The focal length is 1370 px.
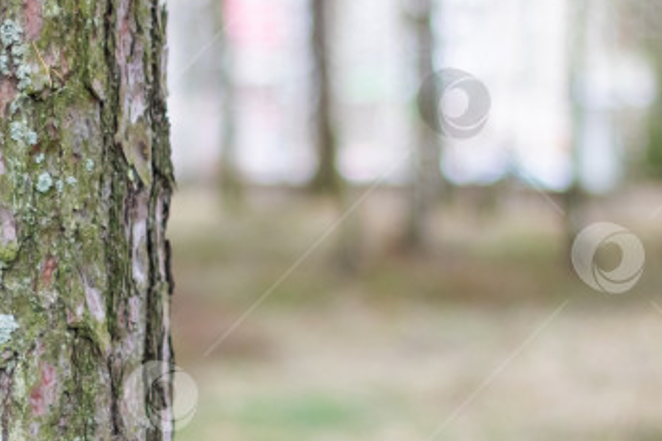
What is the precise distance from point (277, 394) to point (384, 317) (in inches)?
157

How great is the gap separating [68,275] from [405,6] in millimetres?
17880

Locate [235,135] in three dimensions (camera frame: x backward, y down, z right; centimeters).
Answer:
(-2616, -163, -184)

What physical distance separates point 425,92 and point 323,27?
1650mm

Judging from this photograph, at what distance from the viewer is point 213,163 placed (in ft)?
121

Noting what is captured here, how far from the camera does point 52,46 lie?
154 centimetres

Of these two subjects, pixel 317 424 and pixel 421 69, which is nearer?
pixel 317 424

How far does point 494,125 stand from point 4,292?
103 feet

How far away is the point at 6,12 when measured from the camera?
1.52 meters

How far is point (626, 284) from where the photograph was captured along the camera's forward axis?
53.6 feet

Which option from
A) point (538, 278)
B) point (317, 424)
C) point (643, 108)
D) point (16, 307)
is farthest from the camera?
point (643, 108)

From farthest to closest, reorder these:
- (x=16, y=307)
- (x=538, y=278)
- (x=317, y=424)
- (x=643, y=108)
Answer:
1. (x=643, y=108)
2. (x=538, y=278)
3. (x=317, y=424)
4. (x=16, y=307)

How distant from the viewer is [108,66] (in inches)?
62.6

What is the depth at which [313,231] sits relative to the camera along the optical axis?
19910 mm

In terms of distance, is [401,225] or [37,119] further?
[401,225]

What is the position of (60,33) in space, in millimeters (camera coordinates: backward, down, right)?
(-1544, -211, -306)

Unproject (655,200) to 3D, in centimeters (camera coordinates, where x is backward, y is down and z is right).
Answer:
(-2377, -34, 555)

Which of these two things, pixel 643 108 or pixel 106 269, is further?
pixel 643 108

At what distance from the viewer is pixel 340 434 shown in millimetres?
10485

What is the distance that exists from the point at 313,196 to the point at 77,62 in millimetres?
22040

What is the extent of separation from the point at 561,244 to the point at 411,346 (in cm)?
603

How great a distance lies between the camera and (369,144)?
139 ft

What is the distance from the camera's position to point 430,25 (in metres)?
18.2
